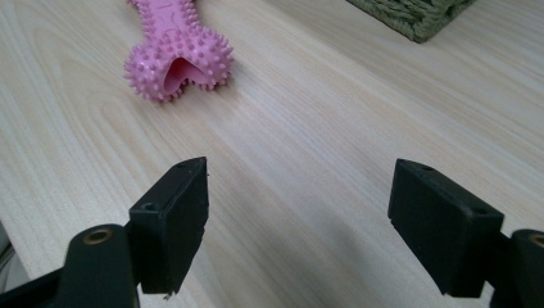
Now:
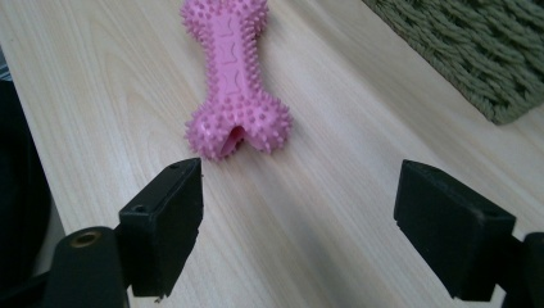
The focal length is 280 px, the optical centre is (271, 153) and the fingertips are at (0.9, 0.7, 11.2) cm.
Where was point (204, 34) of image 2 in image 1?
out of view
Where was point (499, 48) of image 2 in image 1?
out of view
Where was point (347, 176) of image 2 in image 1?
[297, 104]
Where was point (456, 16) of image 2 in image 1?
out of view
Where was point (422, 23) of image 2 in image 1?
out of view
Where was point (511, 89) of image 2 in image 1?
[420, 1]
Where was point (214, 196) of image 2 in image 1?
[164, 138]
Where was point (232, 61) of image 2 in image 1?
[167, 5]
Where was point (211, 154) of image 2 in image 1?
[153, 88]
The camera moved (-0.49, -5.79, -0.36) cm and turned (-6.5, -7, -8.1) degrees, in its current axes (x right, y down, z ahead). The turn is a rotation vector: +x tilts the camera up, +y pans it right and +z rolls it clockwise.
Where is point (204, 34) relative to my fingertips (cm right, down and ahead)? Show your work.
Match in image 1: out of view, so can't triangulate
Estimated depth ≈ 17.1 cm
Right of the camera = (x - centre x) * depth / focal length = (204 - 271) * 17.1 / 280 = -4.1 cm
Down from the camera = (y - centre y) * depth / focal length = (34 - 153) * 17.1 / 280 = -7.3 cm
Offset = (right, down, depth) - fingertips = (-4.1, -7.3, 17.1) - (0.9, 0.7, 11.2) = (-5.0, -8.0, 5.9) cm
Between the fingers? no
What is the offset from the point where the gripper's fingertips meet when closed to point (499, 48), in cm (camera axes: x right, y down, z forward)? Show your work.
Match in image 1: out of view, so can't triangulate
Estimated depth ≈ 13.6 cm
Right of the camera ≈ 11.2 cm
Down from the camera ≈ -5.2 cm
Offset = (right, down, depth) - fingertips = (11.2, -5.2, 13.6) - (0.9, 0.7, 11.2) = (10.3, -5.9, 2.4) cm
Between the fingers? no
